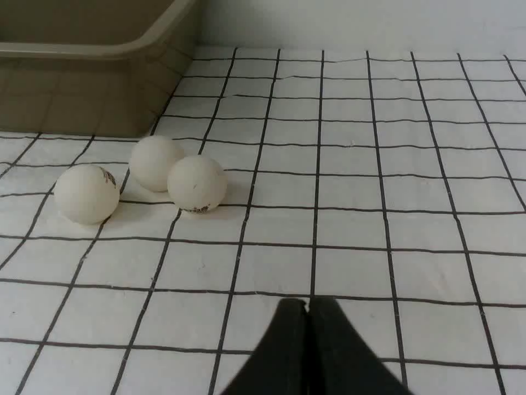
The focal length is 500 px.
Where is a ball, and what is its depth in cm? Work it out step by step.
Pixel: (86, 192)
Opposite edges: (77, 166), (95, 222)
Apparent span = sqrt((95 - 77)**2 + (222 - 166)**2) = 59 px
Physical span ~ 3.9 cm
Depth = focal length * physical span / apparent span = 500 * 3.9 / 59 = 33.1 cm
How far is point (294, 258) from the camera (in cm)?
31.6
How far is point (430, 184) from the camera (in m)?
0.373
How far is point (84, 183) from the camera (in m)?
0.322
